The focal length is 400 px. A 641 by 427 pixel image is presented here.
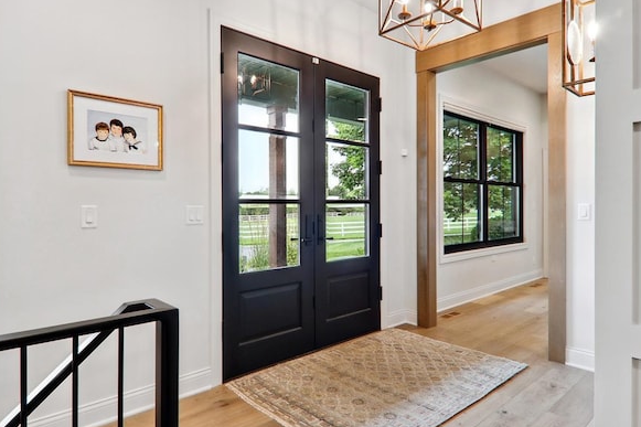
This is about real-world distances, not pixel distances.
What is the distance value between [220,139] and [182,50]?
0.60m

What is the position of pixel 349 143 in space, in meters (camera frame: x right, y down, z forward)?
(0.26, -0.62, 3.57)

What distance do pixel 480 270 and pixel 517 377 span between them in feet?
8.27

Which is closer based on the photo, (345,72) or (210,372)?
(210,372)

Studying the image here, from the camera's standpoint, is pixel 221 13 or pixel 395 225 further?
pixel 395 225

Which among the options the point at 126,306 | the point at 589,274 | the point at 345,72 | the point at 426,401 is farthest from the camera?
the point at 345,72

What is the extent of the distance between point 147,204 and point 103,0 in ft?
3.87

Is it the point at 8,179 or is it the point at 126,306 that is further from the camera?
the point at 8,179

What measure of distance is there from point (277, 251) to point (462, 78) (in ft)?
11.1

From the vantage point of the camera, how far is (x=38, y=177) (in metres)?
2.06

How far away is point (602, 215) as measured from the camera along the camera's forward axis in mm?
934

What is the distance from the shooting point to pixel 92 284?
2.22 m

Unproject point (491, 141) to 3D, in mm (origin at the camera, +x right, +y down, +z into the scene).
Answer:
(2441, -1026, 5699)

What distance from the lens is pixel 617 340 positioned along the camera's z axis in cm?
92

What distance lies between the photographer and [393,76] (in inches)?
156

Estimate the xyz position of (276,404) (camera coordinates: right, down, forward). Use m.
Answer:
(-0.26, 1.14, 2.41)

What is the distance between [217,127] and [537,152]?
5.68 metres

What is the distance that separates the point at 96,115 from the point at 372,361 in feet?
8.16

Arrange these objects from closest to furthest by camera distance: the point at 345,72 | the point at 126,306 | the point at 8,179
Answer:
the point at 126,306
the point at 8,179
the point at 345,72

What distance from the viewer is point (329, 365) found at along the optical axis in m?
2.98

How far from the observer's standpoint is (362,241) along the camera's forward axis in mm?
3737

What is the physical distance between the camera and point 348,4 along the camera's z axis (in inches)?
140

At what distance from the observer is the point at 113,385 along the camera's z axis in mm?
2304
